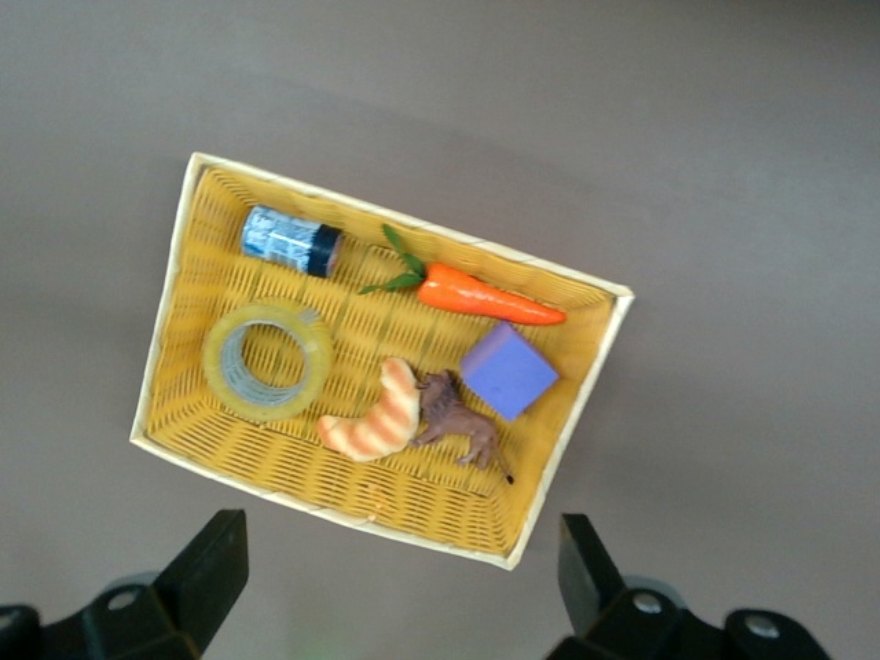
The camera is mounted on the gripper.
Ignoring perspective, the bigger of the yellow basket at (417, 498) and the tape at (255, 399) is the yellow basket.
The yellow basket at (417, 498) is placed, relative to the tape at (255, 399), to the right in this shot.
